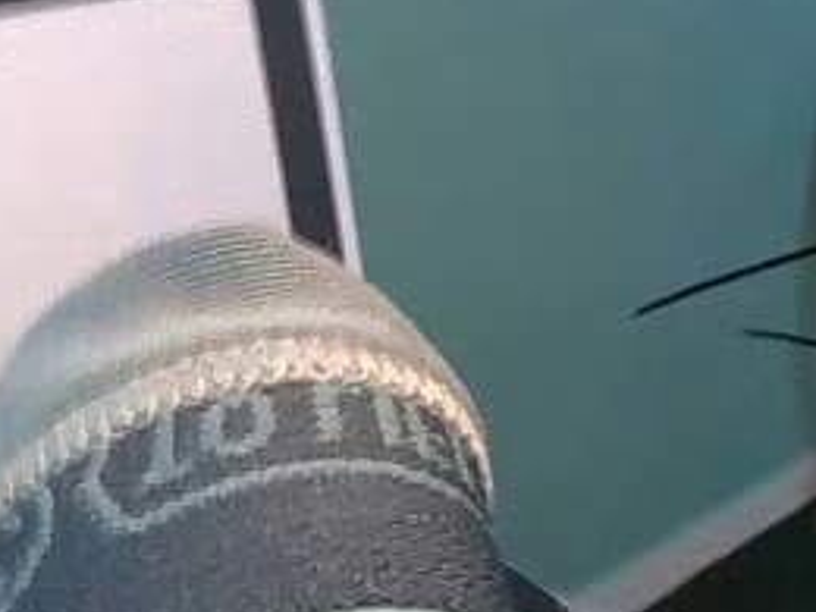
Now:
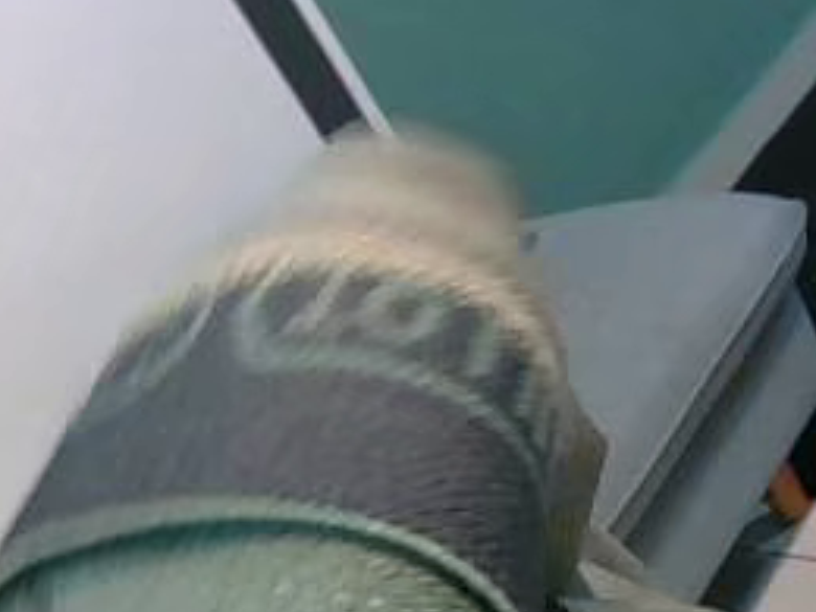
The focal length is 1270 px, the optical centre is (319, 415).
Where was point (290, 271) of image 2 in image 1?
moved
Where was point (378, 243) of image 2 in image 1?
moved
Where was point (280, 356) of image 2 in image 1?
moved
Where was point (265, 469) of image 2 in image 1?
moved
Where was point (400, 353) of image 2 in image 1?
moved
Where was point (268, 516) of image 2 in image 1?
moved
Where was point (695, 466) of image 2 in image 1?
out of view
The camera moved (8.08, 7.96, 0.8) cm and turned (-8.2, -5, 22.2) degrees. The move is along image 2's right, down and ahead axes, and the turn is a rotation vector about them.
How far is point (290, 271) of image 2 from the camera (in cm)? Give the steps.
Match in image 1: it moved, so can't triangulate
Depth ≈ 9.0 cm
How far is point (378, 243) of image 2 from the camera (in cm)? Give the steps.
Match in image 1: it moved, so can't triangulate
Depth ≈ 9.2 cm
